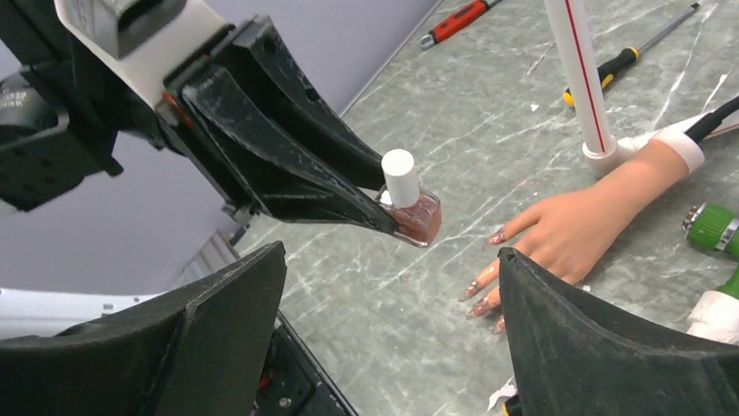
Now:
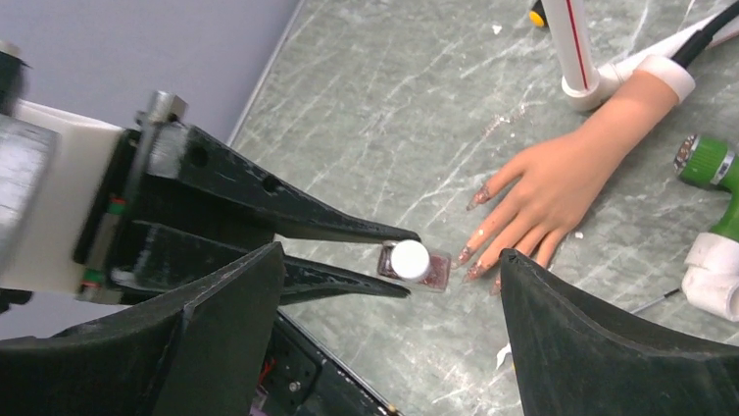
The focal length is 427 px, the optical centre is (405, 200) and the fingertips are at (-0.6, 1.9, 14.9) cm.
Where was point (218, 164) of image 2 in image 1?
[280, 59]
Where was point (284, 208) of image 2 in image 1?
[316, 114]
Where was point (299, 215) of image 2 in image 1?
[325, 125]
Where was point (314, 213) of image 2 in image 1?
[338, 129]
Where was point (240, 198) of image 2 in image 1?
[286, 90]
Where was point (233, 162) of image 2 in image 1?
[291, 65]
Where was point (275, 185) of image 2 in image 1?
[316, 98]
